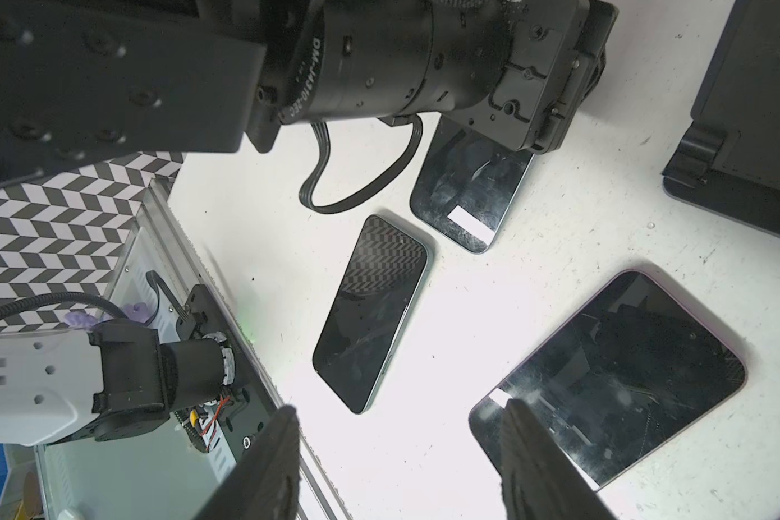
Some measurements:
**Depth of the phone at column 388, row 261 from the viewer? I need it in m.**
0.309 m.

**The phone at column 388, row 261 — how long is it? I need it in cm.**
14.5 cm.

